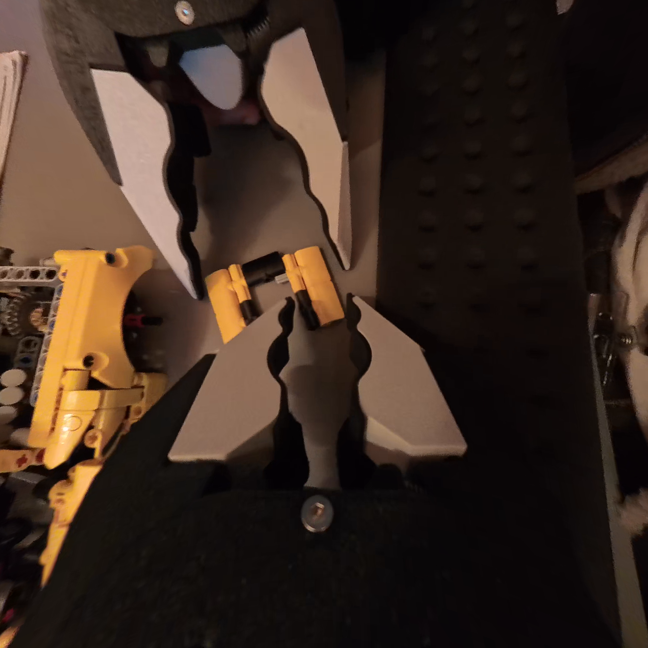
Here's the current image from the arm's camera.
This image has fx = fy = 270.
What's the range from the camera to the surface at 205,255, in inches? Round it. 7 in
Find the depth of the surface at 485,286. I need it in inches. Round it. 5 in
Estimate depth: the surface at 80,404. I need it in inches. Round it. 4 in
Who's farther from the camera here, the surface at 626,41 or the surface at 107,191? the surface at 107,191
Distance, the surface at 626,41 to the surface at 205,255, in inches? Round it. 10 in
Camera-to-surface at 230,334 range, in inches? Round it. 6 in
